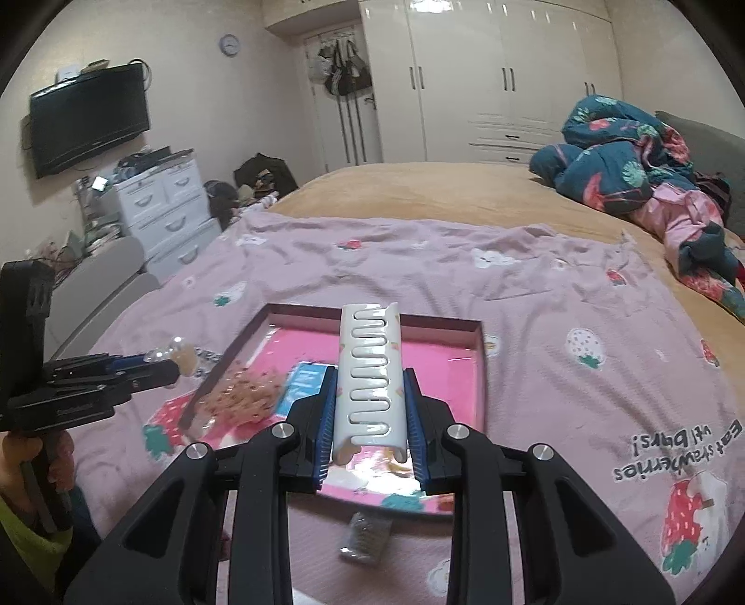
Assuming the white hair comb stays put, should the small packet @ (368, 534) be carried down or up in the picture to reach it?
Up.
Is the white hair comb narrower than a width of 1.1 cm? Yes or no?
No.
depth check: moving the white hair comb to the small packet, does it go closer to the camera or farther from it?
Farther.
